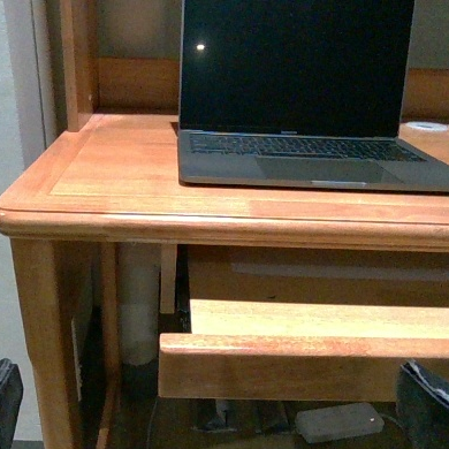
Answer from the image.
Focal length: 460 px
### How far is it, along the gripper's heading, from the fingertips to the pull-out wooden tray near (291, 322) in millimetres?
242 mm along the approach axis.

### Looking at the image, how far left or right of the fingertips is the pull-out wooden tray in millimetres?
95 mm right.

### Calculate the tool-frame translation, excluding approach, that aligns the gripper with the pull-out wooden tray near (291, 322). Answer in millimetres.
Shift 95 mm right and 154 mm down.

